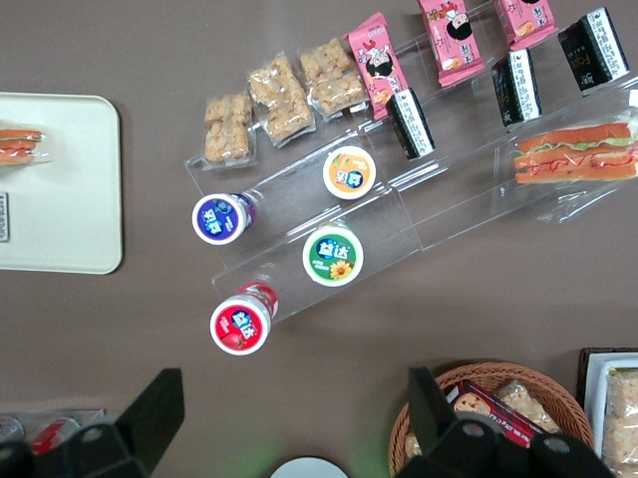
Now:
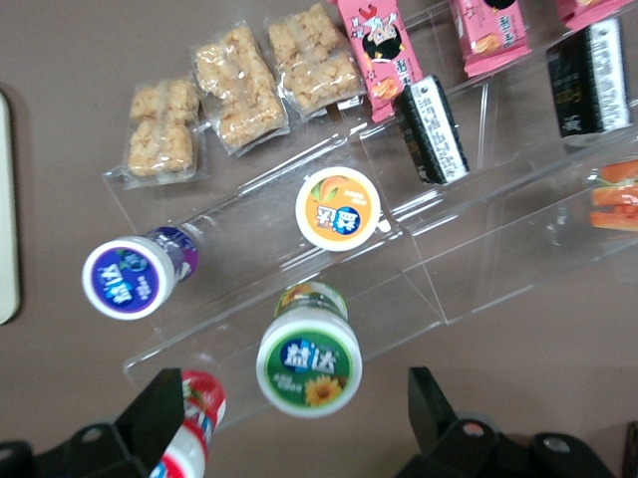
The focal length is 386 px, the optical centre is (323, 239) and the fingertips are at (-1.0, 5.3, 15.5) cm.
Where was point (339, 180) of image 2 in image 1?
[350, 154]
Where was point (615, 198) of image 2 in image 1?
[527, 163]
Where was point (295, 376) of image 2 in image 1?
[325, 261]
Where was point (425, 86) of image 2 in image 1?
[404, 94]
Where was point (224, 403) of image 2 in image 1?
[277, 303]
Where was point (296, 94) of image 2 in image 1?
[320, 102]
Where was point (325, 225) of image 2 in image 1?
[341, 182]
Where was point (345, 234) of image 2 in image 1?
[354, 188]
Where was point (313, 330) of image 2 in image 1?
[335, 233]
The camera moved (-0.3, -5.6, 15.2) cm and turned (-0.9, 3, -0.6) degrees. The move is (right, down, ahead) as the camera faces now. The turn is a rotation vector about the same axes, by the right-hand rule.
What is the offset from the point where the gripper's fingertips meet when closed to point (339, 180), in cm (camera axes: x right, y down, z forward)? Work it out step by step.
Same point in image 1: (350, 154)
Lens distortion: small
Without the rotation = (350, 154) rotated by (0.9, -3, 0.6) degrees = (331, 148)
Shift in y = 148 - 180 = -32 px
Pixels from centre = 148 - 239 = -91 px
Depth = (focal length * move down - pixels from centre * move ahead) / shift = (386 * (-5.6) - (-91) * 15.2) / (-32) = (-2161.6 - (-1383.2)) / (-32) = -778.4 / (-32) = 24.3 cm
Right of the camera = (x - centre x) * depth / focal length = (339 - 323) * 24.3 / 386 = 1.0 cm
Down from the camera = (y - centre y) * depth / focal length = (180 - 239) * 24.3 / 386 = -3.7 cm
Offset = (right, down, depth) - fingertips = (1.0, -3.7, 24.3) - (-1.0, 5.3, 15.5) = (2.0, -9.0, 8.8) cm
Between the fingers? no
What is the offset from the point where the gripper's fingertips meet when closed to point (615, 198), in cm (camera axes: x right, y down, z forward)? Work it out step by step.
Same point in image 1: (527, 163)
Lens distortion: small
Without the rotation = (527, 163) rotated by (0.9, -3, 0.6) degrees = (503, 161)
Shift in x = 503 - 615 = -112 px
Pixels from centre = 503 - 323 = 180 px
Depth = (focal length * move right - pixels from centre * move ahead) / shift = (386 * (-0.3) - 180 * 15.2) / (-112) = (-115.8 - 2736) / (-112) = -2851.8 / (-112) = 25.5 cm
Right of the camera ~ 19.6 cm
Down from the camera ~ -2.8 cm
Offset = (right, down, depth) - fingertips = (19.6, -2.8, 25.5) - (-1.0, 5.3, 15.5) = (20.6, -8.1, 10.0) cm
Between the fingers? no
